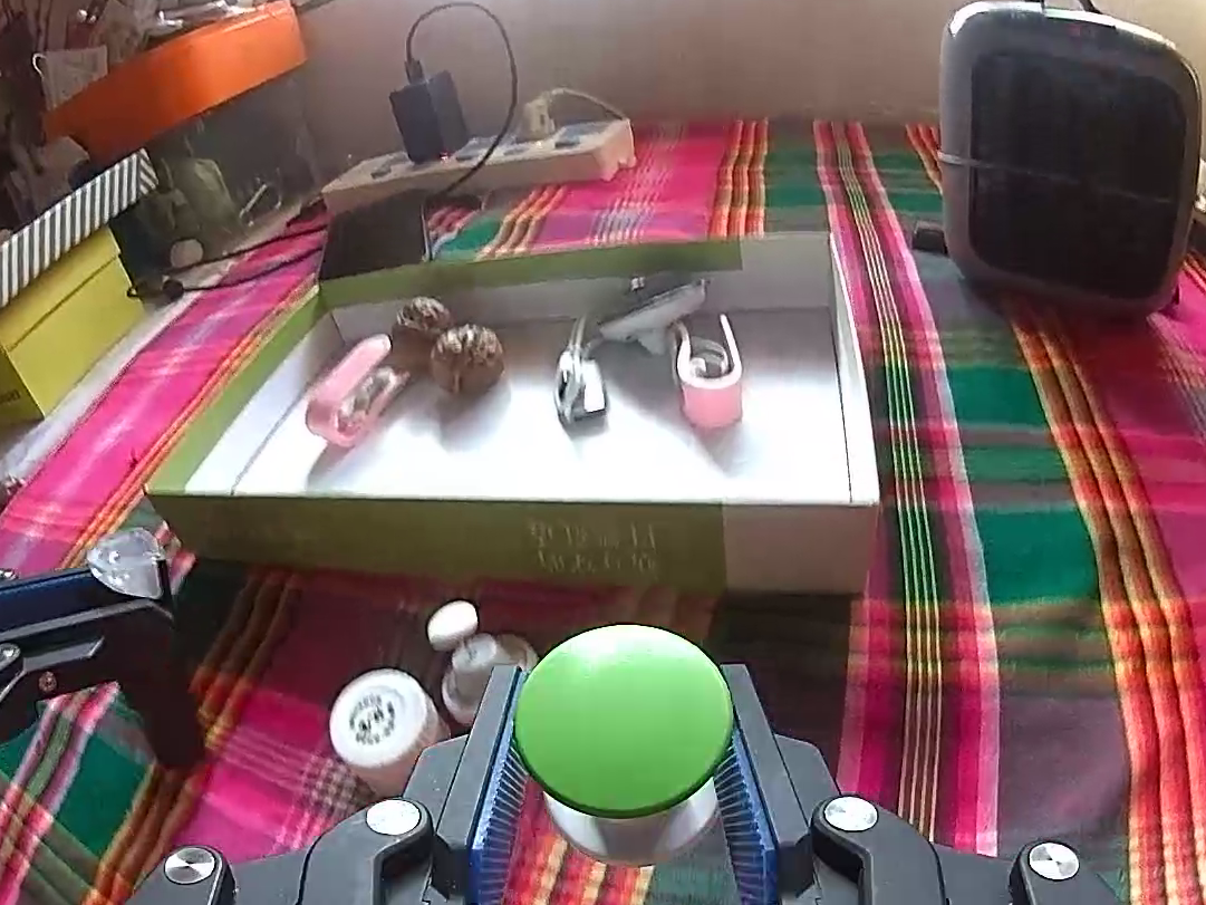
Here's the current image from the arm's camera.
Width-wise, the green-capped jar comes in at 3.2 cm.
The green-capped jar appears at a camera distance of 9.7 cm.
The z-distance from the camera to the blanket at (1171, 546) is 16.1 cm.
